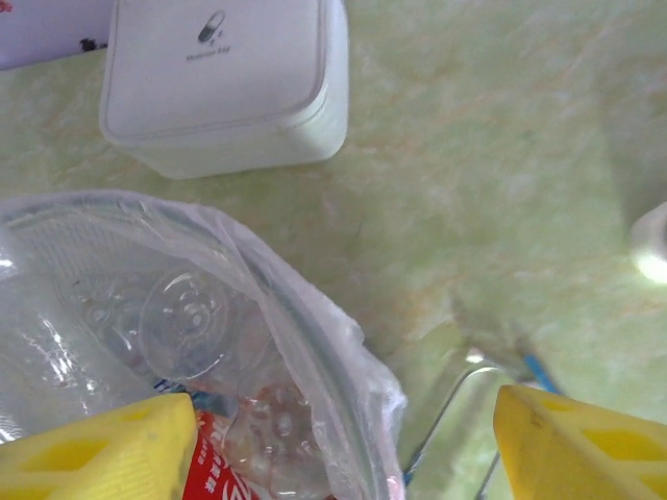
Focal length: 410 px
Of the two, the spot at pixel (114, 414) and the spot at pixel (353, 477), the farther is the spot at pixel (353, 477).
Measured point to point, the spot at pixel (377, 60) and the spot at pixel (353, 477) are 451 millimeters apart.
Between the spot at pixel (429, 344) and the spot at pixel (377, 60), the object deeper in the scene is the spot at pixel (377, 60).
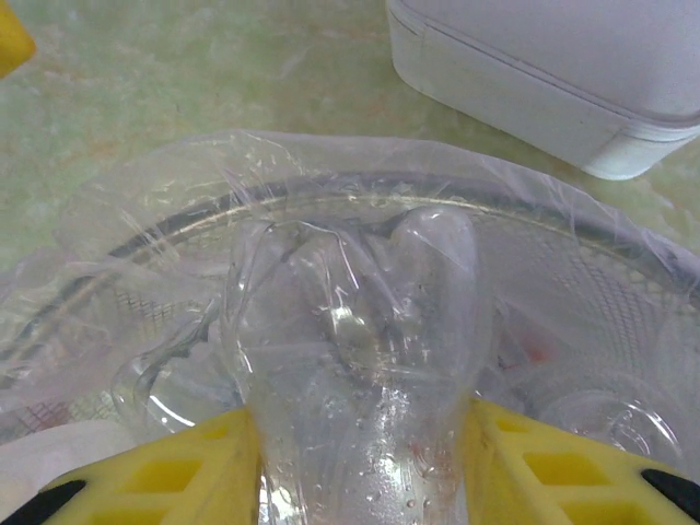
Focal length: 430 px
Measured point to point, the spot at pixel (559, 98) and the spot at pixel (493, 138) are 90 millimeters apart.
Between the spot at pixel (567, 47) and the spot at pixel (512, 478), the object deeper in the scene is the spot at pixel (567, 47).
